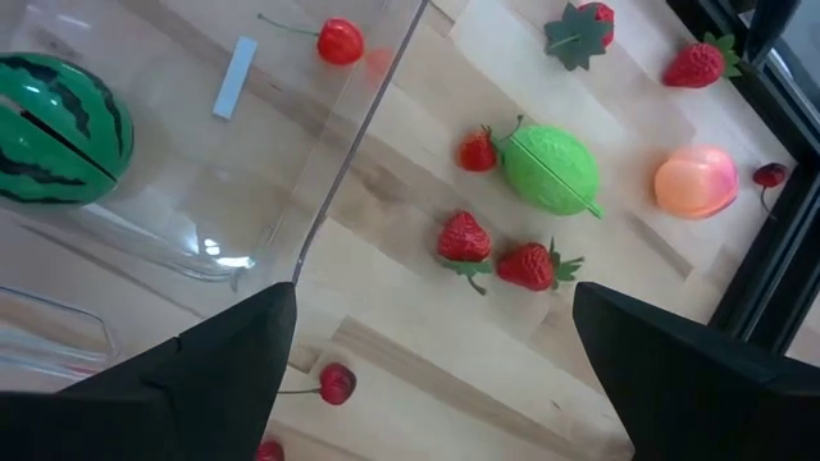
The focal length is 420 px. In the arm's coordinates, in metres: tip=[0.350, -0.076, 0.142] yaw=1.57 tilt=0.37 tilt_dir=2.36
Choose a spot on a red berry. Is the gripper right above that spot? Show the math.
Red berry: at (340, 45)
Going straight down, the gripper lands at: (360, 235)
Gap right in the picture ≈ -0.013 m
Gap up in the picture ≈ 0.105 m
Picture right, in the arm's axes = (cos(yaw), sin(yaw)) = (cos(1.57), sin(1.57)) = (0.001, 1.000)
Picture up, in the arm's axes = (-sin(yaw), cos(yaw)) = (-1.000, 0.001)
Move = gap right × picture right + gap up × picture up = -0.013 × (0.001, 1.000) + 0.105 × (-1.000, 0.001) = (-0.105, -0.013) m
Goal = tip + move = (0.350, -0.076) + (-0.105, -0.013) = (0.245, -0.089) m
Distance to move = √((-0.105)² + (-0.013)²) = 0.106 m
Lined up (within 0.02 m)? 0.106 ≥ 0.02, so no
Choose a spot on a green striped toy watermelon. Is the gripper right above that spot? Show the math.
Green striped toy watermelon: at (67, 127)
Going straight down, the gripper lands at: (360, 235)
Gap right in the picture ≈ -0.121 m
Gap up in the picture ≈ 0.052 m
Picture right, in the arm's axes = (cos(yaw), sin(yaw)) = (cos(1.57), sin(1.57)) = (0.001, 1.000)
Picture up, in the arm's axes = (-sin(yaw), cos(yaw)) = (-1.000, 0.001)
Move = gap right × picture right + gap up × picture up = -0.121 × (0.001, 1.000) + 0.052 × (-1.000, 0.001) = (-0.052, -0.121) m
Goal = tip + move = (0.350, -0.076) + (-0.052, -0.121) = (0.298, -0.197) m
Distance to move = √((-0.052)² + (-0.121)²) = 0.132 m
Lined up (within 0.02 m)? 0.132 ≥ 0.02, so no
